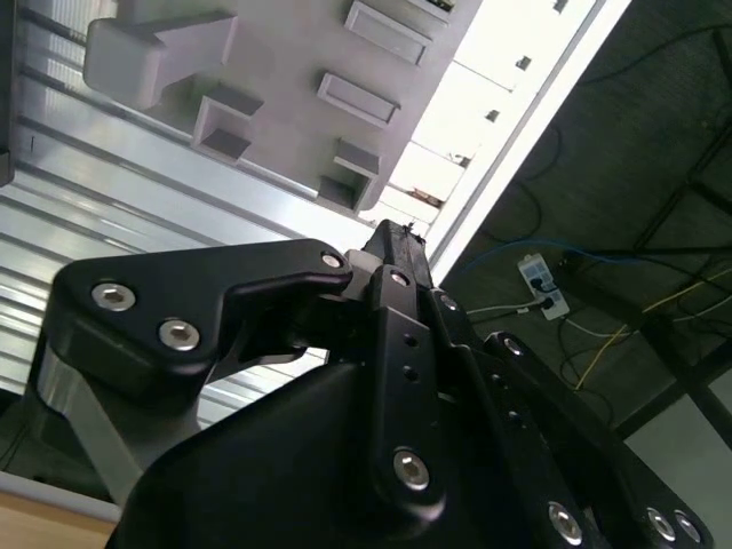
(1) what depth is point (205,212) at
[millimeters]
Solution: 385 millimeters
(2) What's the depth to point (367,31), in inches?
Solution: 11.5 inches
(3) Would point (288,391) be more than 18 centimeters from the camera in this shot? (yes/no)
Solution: no
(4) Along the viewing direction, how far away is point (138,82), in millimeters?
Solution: 193 millimeters
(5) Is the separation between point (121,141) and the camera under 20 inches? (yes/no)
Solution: yes
